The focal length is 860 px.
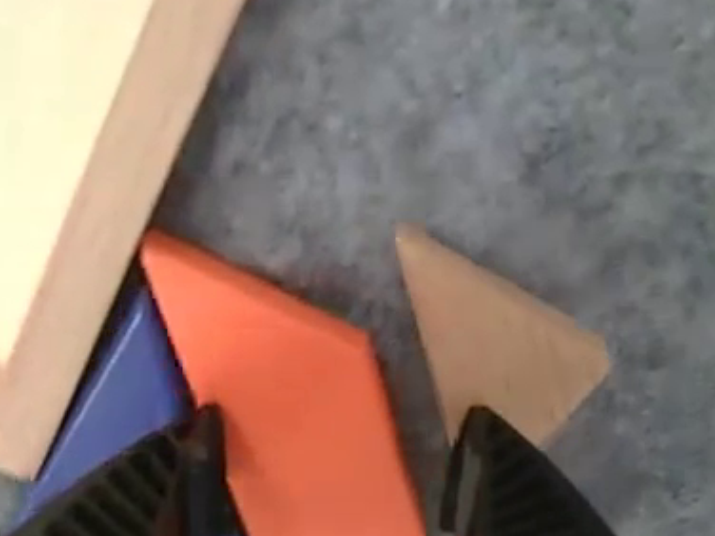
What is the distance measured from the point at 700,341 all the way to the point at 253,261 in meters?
0.066

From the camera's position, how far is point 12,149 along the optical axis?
0.106 metres

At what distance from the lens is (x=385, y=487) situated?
12.4 centimetres

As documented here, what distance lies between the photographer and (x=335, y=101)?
11.2 cm

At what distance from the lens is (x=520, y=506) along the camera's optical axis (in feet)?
0.341

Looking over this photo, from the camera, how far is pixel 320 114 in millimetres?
112

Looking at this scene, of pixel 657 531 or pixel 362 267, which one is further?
pixel 657 531

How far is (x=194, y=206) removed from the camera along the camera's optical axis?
11.4cm

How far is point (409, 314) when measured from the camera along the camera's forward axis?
12.5cm

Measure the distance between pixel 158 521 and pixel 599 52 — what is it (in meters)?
0.080

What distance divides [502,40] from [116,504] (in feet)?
0.242

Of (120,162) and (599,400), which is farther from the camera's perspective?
(599,400)

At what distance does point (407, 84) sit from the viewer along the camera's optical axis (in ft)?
0.369

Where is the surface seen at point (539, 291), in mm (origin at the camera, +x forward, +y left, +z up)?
(125, -25, -3)

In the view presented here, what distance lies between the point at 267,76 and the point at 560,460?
0.073 m

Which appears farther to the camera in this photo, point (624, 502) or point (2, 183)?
point (624, 502)

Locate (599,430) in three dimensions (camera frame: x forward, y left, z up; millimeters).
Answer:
(135, -36, -25)

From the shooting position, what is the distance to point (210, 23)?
10.1cm

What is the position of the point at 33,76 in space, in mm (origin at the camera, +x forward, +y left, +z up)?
(104, 40, 24)
